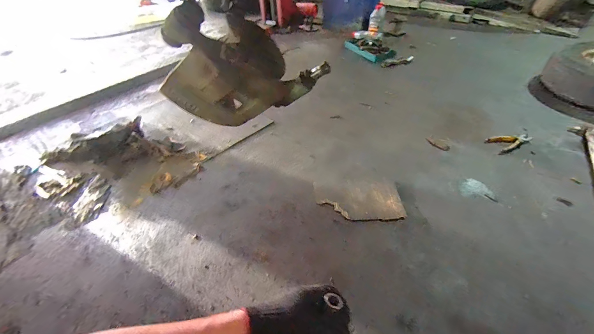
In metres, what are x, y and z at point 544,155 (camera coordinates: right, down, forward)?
(1.092, -0.051, 1.156)

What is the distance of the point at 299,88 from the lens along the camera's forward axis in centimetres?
38.8

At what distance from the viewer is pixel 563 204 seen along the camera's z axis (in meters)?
0.97

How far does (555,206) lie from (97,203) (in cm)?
177.0

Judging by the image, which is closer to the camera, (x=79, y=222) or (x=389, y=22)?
(x=79, y=222)

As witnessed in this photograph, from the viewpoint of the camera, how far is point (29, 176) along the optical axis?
120.2 centimetres

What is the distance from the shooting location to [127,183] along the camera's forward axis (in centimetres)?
113.9

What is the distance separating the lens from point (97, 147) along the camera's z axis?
1.26 meters

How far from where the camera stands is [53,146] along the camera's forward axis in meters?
1.41

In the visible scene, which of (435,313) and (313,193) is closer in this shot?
(435,313)

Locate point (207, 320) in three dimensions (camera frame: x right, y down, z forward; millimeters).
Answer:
(-111, 191, 325)

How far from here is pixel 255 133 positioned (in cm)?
137.2

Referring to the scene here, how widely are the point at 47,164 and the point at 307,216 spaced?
4.254 feet

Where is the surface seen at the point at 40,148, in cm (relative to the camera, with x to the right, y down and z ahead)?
(-137.0, -9.7, 139.9)

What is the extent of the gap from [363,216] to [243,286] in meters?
0.47

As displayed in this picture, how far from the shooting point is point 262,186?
110.5cm

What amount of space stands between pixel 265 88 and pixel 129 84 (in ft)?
6.10

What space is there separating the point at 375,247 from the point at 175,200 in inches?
30.77

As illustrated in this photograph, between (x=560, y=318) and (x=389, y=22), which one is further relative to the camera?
(x=389, y=22)

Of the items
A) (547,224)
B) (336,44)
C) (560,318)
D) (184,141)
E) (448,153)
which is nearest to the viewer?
(560,318)

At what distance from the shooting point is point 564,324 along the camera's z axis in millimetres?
685

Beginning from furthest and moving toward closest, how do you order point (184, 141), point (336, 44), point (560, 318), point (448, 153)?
point (336, 44), point (184, 141), point (448, 153), point (560, 318)

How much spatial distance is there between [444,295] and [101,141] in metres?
1.55
